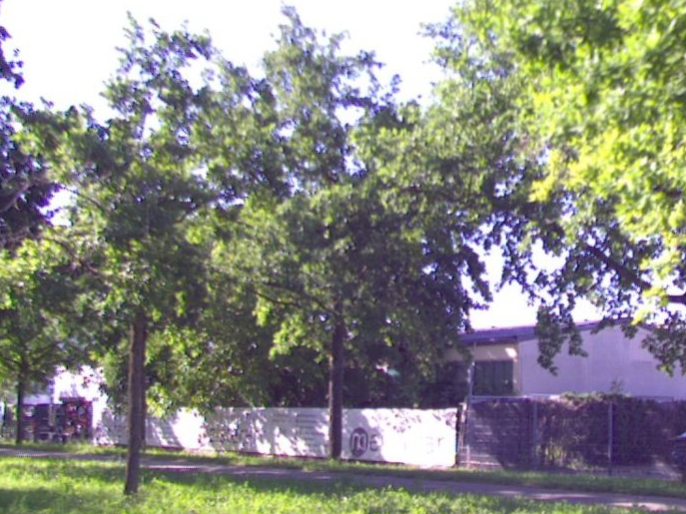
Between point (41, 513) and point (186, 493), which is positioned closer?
point (41, 513)

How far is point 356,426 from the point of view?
3150 cm

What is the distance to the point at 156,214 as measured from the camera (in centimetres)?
1501

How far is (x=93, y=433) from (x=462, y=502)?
3577 centimetres

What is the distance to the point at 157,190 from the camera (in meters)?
16.6

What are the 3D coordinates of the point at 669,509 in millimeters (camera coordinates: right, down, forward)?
(4262, 3191, 12339)

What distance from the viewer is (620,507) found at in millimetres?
13901

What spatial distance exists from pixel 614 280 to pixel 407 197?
4380mm

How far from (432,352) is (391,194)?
1210cm

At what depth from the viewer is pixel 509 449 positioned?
2905cm

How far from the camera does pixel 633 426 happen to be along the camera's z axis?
30472 mm

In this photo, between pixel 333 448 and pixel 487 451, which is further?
pixel 333 448

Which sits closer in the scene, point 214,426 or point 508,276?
point 508,276

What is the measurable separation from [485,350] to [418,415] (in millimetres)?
6114

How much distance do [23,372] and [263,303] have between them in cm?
2036

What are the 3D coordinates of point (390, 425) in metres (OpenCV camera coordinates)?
(1.46, 4.97, 30.14)

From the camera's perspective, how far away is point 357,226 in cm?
1917

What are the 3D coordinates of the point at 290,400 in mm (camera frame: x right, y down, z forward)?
(-1985, 5462, 39265)

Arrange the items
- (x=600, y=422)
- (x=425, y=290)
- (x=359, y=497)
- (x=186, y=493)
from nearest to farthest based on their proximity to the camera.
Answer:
1. (x=359, y=497)
2. (x=186, y=493)
3. (x=425, y=290)
4. (x=600, y=422)

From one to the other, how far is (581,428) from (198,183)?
1645cm

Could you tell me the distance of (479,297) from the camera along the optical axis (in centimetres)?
2706

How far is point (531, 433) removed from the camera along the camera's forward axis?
28.2 meters

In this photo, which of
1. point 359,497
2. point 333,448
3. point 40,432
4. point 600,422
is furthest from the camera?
point 40,432
